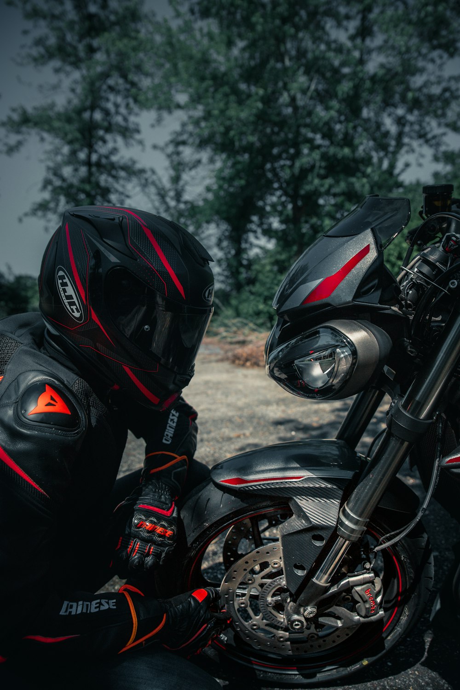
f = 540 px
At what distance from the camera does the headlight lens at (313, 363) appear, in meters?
0.939 m.
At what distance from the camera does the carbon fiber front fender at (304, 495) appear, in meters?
1.085 m.
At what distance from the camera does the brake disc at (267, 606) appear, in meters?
1.155 m.
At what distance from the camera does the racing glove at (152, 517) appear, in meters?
1.072 m.
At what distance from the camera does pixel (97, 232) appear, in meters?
1.102 m.
